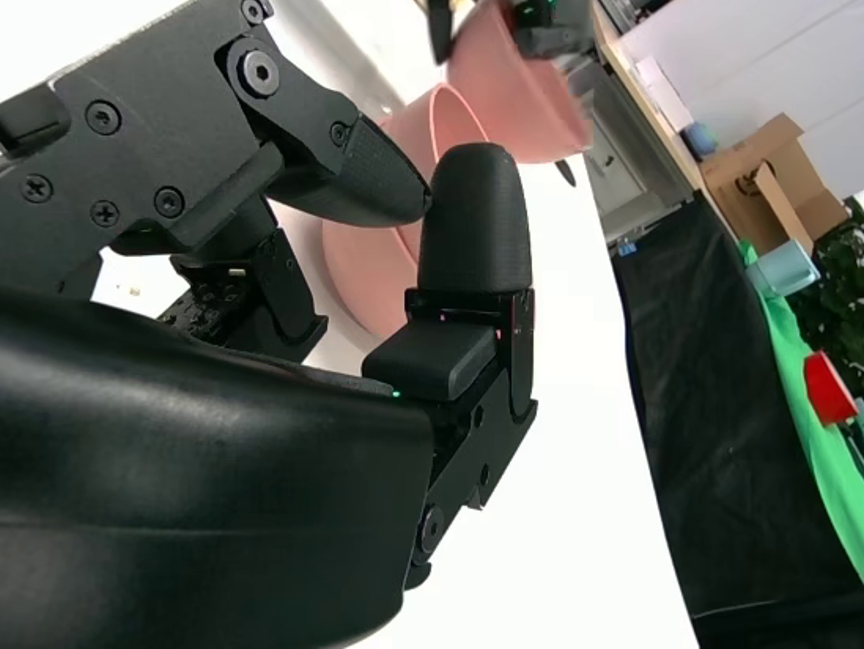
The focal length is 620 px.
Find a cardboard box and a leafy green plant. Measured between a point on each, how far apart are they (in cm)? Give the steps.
Cardboard box: pixel (765, 185), depth ≈ 186.5 cm
Leafy green plant: pixel (856, 317), depth ≈ 347.1 cm
Difference in the image plane ≈ 144.6 cm
Depth difference = 347.1 - 186.5 = 160.6 cm
Total distance = √(difference in the image plane² + depth difference²) = √(144.6² + 160.6²) = 216.1 cm
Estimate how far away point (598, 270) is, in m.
0.675
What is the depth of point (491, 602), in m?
0.273
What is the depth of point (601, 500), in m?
0.421
